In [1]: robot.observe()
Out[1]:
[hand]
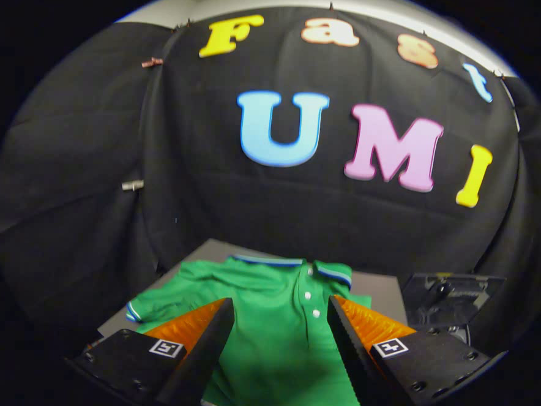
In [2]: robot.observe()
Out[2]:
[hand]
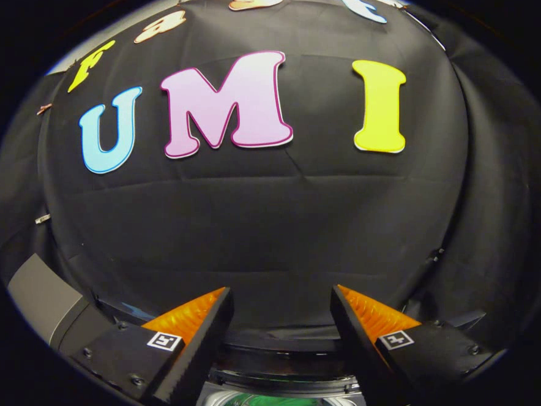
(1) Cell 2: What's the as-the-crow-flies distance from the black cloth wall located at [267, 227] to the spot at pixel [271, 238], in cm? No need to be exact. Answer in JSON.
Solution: {"answer_cm": 4}
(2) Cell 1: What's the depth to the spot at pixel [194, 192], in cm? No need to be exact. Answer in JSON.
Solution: {"answer_cm": 80}
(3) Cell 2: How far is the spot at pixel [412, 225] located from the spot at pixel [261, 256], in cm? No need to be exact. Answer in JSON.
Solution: {"answer_cm": 50}
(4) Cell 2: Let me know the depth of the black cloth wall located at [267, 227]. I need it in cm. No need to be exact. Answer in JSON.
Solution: {"answer_cm": 55}
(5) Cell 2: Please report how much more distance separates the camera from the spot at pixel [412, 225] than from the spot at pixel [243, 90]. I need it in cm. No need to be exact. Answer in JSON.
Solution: {"answer_cm": 10}
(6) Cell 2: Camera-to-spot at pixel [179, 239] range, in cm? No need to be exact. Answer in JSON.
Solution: {"answer_cm": 59}
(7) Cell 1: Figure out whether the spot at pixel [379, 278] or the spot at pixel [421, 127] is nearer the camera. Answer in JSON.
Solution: {"answer": "spot at pixel [379, 278]"}
